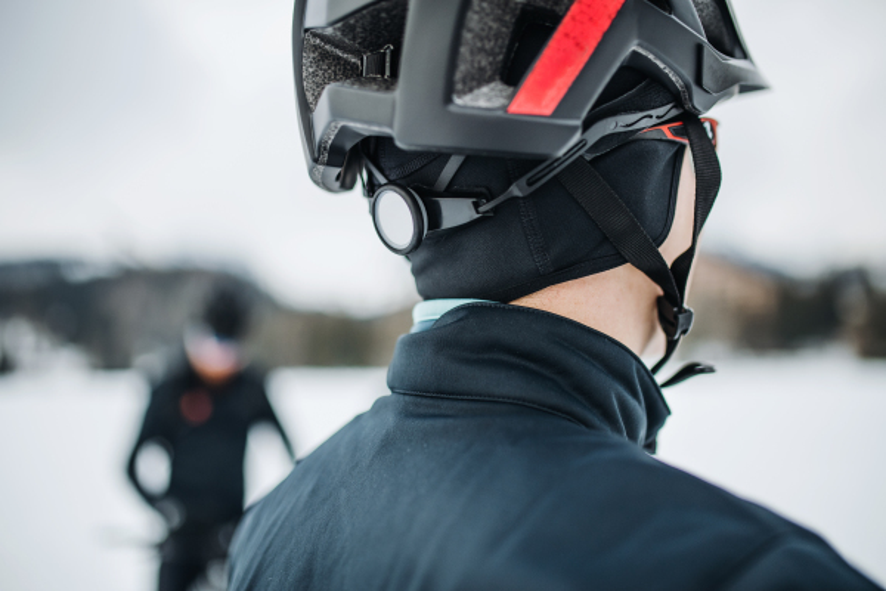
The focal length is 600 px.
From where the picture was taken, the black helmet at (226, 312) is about 1.64 m away.
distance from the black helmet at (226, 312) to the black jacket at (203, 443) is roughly 0.35 m
